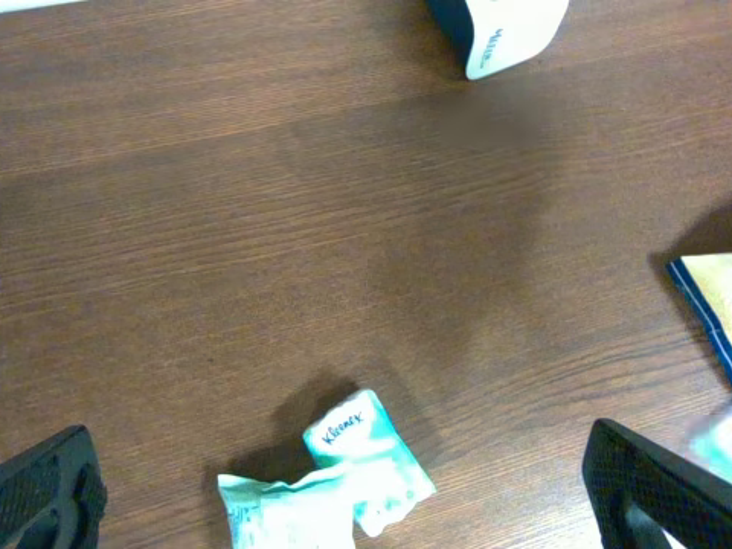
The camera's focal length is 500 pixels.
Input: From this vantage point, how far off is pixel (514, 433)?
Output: 34.7 cm
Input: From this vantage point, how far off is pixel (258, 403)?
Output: 33.1 cm
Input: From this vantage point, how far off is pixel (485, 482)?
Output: 33.6 cm
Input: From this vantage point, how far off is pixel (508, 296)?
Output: 37.5 cm
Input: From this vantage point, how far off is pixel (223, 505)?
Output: 31.1 cm
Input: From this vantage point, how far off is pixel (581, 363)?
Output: 36.7 cm
